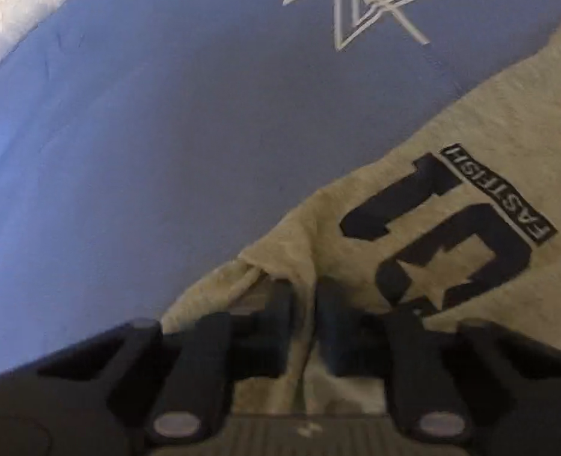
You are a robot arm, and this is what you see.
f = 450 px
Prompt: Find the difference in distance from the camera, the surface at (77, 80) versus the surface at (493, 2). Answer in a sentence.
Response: Measured from the camera, the surface at (77, 80) sits behind the surface at (493, 2) by 14.1 cm.

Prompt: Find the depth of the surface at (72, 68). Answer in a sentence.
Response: In camera coordinates, the surface at (72, 68) has a depth of 33.6 cm.

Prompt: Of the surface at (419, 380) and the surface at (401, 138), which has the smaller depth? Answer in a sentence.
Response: Checking the surface at (419, 380) against the surface at (401, 138), the one with less depth is the surface at (419, 380).

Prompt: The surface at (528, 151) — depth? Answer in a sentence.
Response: The surface at (528, 151) appears at a camera distance of 14.0 cm.

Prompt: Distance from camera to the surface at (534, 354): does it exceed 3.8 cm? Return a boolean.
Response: true

